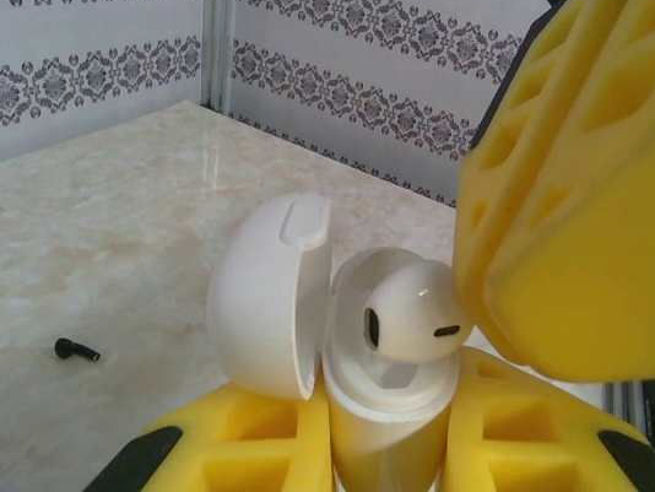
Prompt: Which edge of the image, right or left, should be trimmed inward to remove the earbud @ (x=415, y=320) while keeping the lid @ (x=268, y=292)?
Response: Right

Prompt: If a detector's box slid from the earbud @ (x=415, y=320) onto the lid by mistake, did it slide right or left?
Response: Left

